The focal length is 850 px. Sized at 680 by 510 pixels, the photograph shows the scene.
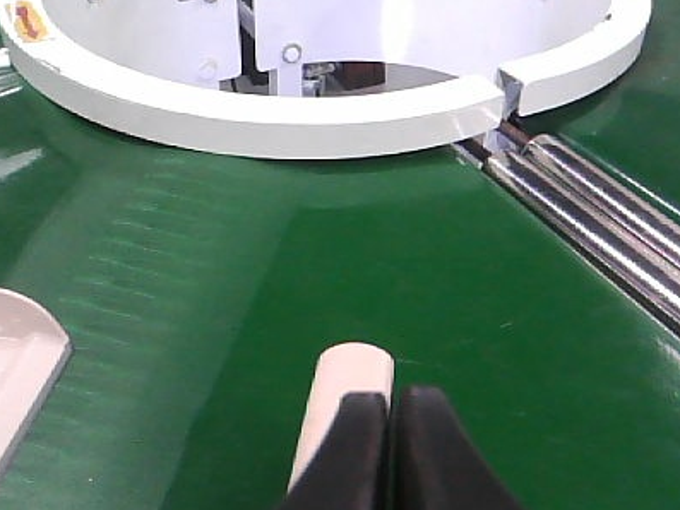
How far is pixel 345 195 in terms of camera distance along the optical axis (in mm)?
614

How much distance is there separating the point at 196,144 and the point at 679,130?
401 mm

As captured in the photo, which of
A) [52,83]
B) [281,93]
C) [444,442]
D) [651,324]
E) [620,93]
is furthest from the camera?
[281,93]

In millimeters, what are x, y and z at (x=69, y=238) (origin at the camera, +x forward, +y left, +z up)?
(569, 177, 11)

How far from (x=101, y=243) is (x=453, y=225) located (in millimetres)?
236

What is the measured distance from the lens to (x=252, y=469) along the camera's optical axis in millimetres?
428

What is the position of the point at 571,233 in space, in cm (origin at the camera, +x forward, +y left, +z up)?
(58.9, -16.3, 1.5)

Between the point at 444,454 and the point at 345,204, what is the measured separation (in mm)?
513

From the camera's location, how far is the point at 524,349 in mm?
496

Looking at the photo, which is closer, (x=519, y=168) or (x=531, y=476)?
(x=531, y=476)

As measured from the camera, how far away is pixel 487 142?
2.252 feet

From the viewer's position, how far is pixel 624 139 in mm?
693

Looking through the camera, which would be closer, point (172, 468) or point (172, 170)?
point (172, 468)

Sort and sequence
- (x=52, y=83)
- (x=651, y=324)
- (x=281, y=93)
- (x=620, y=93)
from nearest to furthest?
1. (x=651, y=324)
2. (x=52, y=83)
3. (x=620, y=93)
4. (x=281, y=93)

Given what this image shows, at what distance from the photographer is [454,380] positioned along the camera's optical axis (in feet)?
1.564

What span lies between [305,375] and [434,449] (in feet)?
1.265

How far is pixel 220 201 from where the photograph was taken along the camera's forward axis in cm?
60.5

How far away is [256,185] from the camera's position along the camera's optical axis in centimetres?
62.0

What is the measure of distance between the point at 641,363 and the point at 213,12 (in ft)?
2.533

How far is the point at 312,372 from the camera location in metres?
0.480

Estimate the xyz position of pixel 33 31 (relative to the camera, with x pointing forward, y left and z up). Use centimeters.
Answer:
(72.3, 25.4, 18.6)

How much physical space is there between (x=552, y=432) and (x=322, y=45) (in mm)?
839

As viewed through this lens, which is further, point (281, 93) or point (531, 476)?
point (281, 93)
